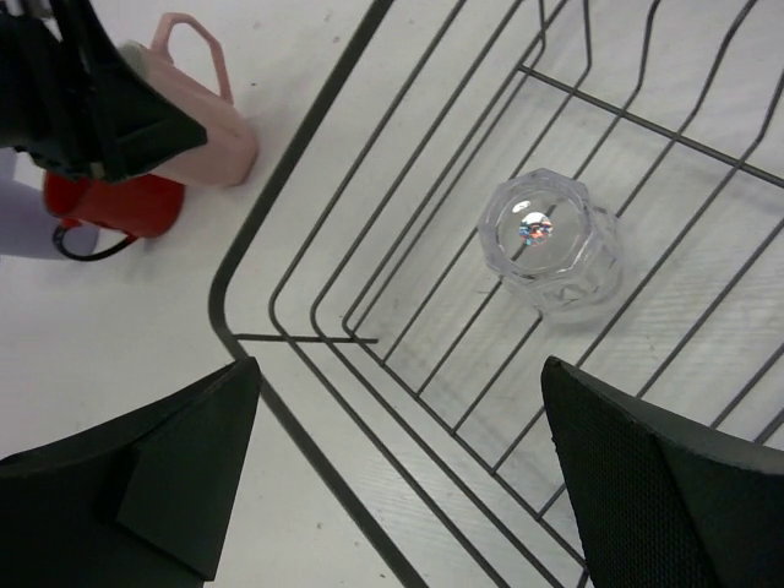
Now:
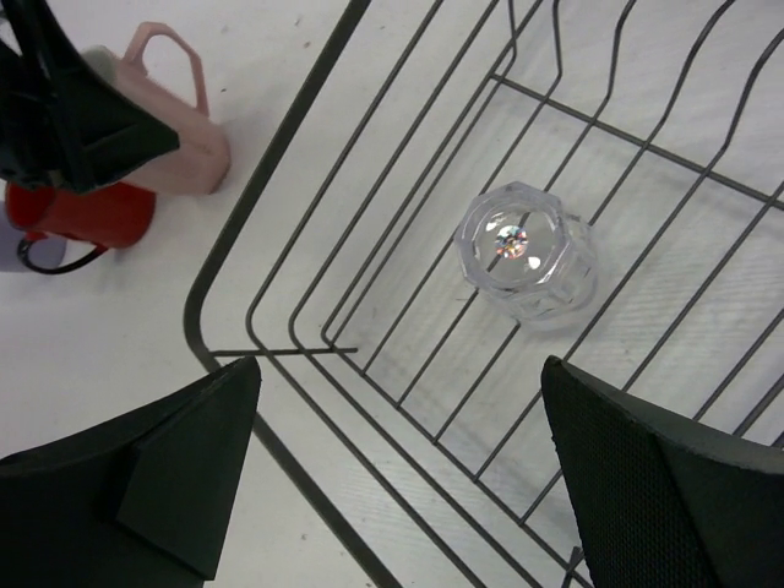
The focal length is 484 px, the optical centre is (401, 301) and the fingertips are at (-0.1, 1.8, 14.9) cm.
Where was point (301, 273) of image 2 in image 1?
[323, 264]
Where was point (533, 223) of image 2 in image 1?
[558, 217]
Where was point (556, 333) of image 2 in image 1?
[579, 328]
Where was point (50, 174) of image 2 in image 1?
[92, 166]
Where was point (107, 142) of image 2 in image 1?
[139, 135]
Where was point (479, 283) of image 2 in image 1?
[502, 271]
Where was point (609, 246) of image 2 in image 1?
[636, 240]
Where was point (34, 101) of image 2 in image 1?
[73, 93]
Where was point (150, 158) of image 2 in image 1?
[179, 152]
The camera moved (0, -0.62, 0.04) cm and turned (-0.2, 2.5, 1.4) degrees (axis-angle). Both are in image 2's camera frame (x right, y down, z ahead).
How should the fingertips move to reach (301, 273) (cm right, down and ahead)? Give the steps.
In image 1: (323, 264)
Lens distortion: small
Without the rotation = (323, 264) rotated by (0.2, -2.5, -1.4) degrees = (300, 264)
Parallax in y = 264 − 273 = -9 px, too small to triangulate
Depth ≈ 35.7 cm
Right of the camera = (x − centre x) × depth / focal length = (301 − 401) × 35.7 / 484 = -7.4 cm
Down from the camera = (y − centre y) × depth / focal length = (273 − 301) × 35.7 / 484 = -2.1 cm
Offset = (right, down, depth) − fingertips = (-7.4, -2.1, 35.7) − (-0.1, 1.8, 14.9) = (-7.3, -3.9, 20.8) cm
Between the fingers? no
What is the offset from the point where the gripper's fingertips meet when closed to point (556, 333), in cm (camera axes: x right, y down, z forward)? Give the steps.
In image 1: (579, 328)
Lens distortion: small
Without the rotation = (579, 328) rotated by (0.2, -2.5, -1.4) degrees = (556, 322)
Parallax in y = 322 − 333 = -11 px
Pixels from centre = 322 − 301 = 21 px
Depth = (focal length × move down − pixels from centre × move ahead) / parallax = (484 × (-0.62) − 21 × 0.04) / (-11) = (-300.08 − 0.84) / (-11) = -300.92 / (-11) = 27.4 cm
Right of the camera = (x − centre x) × depth / focal length = (556 − 401) × 27.4 / 484 = 8.8 cm
Down from the camera = (y − centre y) × depth / focal length = (333 − 301) × 27.4 / 484 = 1.8 cm
Offset = (right, down, depth) − fingertips = (8.8, 1.8, 27.4) − (-0.1, 1.8, 14.9) = (8.9, 0.0, 12.5) cm
Between the fingers? no
